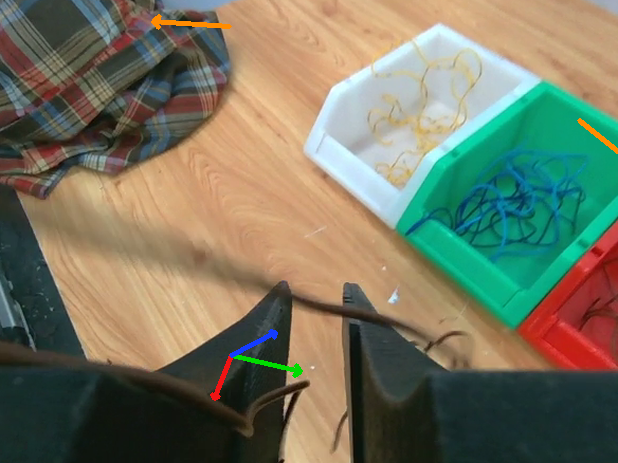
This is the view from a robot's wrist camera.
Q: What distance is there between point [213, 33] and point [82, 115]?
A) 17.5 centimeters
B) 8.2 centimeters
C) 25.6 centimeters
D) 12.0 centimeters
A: A
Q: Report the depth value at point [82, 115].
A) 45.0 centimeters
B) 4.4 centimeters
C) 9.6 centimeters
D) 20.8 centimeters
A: A
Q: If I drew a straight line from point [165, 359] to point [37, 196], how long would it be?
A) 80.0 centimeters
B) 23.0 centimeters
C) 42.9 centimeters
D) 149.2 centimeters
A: B
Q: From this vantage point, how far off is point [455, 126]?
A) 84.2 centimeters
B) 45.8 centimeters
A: B
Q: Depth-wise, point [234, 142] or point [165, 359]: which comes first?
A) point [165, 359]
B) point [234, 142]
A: A
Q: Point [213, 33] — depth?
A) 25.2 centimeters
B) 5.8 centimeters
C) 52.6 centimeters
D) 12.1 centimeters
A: C
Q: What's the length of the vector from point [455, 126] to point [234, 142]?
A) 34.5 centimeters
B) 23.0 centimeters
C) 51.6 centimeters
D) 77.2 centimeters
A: B
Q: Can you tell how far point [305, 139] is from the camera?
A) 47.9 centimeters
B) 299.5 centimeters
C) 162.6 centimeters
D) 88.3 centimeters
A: A
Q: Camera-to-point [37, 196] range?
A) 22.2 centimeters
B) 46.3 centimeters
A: B
